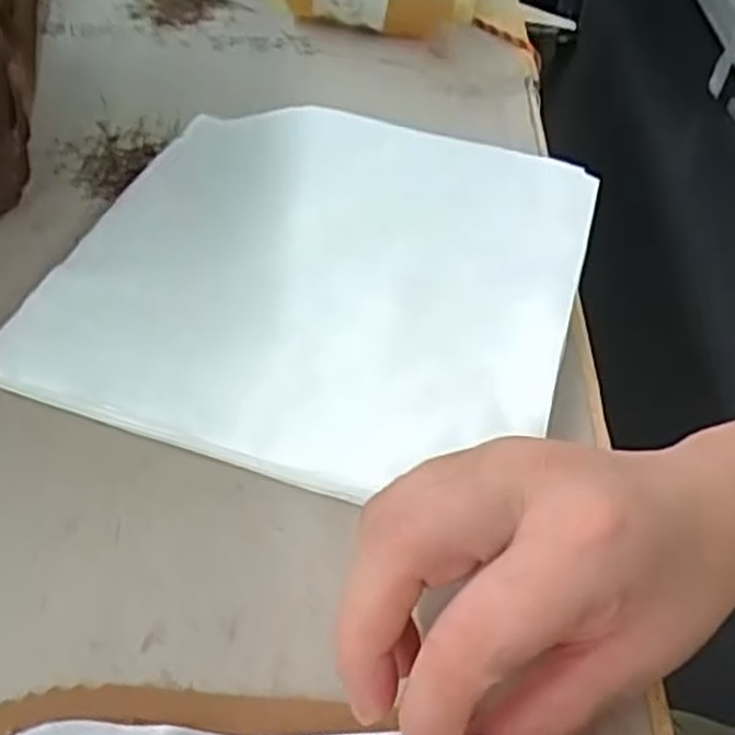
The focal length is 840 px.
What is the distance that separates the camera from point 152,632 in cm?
26.4

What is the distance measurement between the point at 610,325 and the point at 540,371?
1.475 meters

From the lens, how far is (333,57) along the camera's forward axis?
51.4cm

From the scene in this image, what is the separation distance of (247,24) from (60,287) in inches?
10.26

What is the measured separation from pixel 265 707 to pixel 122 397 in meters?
0.124

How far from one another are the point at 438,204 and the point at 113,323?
16.7cm

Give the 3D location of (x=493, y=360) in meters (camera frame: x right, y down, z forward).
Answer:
(0.051, -0.003, 0.344)

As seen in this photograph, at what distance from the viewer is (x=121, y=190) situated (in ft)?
1.353

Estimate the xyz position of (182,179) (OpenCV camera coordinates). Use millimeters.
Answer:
(-88, -89, 398)

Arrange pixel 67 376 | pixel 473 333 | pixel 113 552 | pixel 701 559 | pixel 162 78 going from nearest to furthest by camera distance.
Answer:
pixel 701 559 < pixel 113 552 < pixel 67 376 < pixel 473 333 < pixel 162 78

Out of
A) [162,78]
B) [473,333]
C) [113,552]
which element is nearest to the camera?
[113,552]

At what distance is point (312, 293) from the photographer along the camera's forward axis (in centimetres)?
35.7

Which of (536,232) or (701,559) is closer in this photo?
(701,559)

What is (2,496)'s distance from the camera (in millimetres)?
290

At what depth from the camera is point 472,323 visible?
14.21 inches

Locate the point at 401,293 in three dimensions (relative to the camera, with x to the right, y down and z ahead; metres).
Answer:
(0.015, -0.032, 0.366)

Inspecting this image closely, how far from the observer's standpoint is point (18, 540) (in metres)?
0.281

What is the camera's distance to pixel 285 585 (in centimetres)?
27.9

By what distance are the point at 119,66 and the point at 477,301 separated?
0.261 metres

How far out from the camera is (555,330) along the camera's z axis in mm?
357

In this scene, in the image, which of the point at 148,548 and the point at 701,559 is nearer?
the point at 701,559

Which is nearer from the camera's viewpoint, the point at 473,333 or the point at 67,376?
the point at 67,376

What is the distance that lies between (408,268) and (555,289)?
67mm
